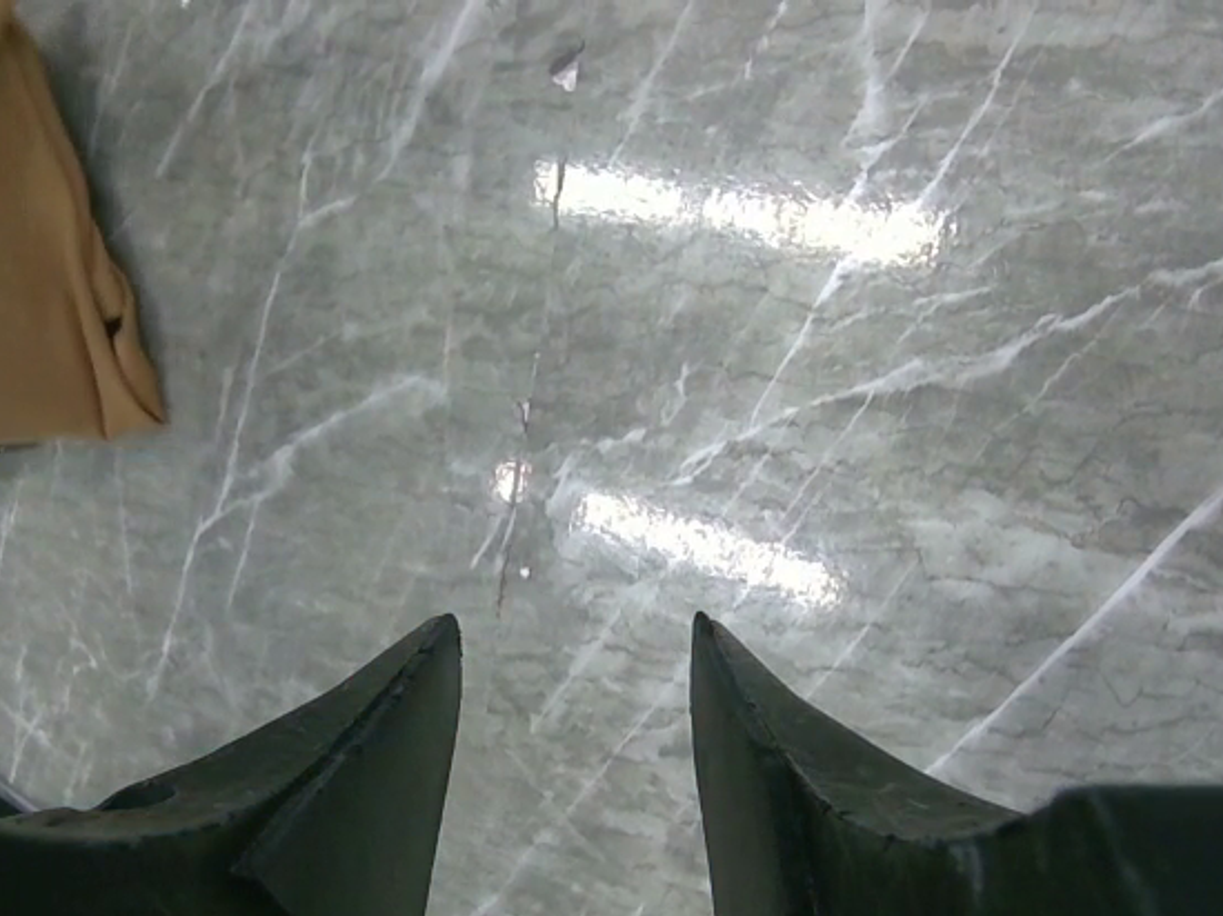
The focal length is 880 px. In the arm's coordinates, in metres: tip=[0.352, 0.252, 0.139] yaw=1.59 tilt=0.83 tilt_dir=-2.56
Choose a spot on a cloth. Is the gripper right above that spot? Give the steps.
Cloth: at (3, 305)
Where the gripper would land: (800, 520)
Offset right in the image ~ -0.313 m
Offset up in the image ~ 0.066 m
Image right, in the arm's axes = (cos(yaw), sin(yaw)) = (cos(1.59), sin(1.59)) = (-0.019, 1.000)
Image up, in the arm's axes = (-sin(yaw), cos(yaw)) = (-1.000, -0.019)
Move = offset right * image right + offset up * image up = -0.313 * (-0.019, 1.000) + 0.066 * (-1.000, -0.019) = (-0.060, -0.314) m
Target = tip + move = (0.352, 0.252) + (-0.060, -0.314) = (0.292, -0.062) m
Length of the move = sqrt((-0.060)**2 + (-0.314)**2) = 0.320 m
Lined up (within 0.02 m)? 0.320 >= 0.02, so no
